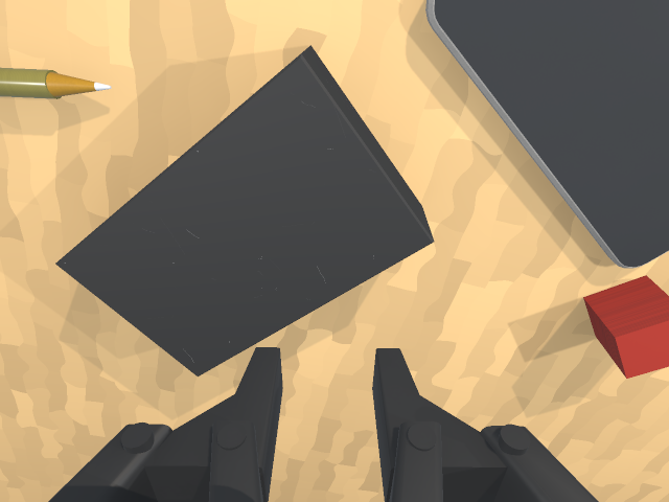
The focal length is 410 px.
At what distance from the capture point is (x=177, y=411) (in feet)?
0.90

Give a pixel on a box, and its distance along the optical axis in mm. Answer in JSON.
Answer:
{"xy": [254, 224], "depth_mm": 158}

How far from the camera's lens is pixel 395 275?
0.21m

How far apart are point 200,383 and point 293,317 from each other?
116 millimetres

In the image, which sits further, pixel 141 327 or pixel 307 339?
pixel 307 339

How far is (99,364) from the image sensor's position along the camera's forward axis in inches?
9.99

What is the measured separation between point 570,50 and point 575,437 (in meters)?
0.24

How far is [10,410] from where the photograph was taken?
0.28 m

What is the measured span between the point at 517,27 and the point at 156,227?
0.15 meters

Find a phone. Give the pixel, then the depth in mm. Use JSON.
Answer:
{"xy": [579, 104], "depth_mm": 156}

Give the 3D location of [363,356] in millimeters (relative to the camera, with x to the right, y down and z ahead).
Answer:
(17, 62, 241)

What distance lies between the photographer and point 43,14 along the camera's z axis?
155 mm

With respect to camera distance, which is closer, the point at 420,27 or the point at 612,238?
the point at 420,27

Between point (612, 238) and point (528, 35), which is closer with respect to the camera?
point (528, 35)

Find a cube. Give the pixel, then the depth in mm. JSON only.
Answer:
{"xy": [632, 325], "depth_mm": 187}

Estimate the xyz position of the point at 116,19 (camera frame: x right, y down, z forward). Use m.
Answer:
(-0.083, -0.088, 0.155)

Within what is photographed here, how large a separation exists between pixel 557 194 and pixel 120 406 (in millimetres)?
292

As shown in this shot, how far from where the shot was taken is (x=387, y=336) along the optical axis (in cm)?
23.2

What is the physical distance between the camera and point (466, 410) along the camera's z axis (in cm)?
26.2

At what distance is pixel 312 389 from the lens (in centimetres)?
25.7
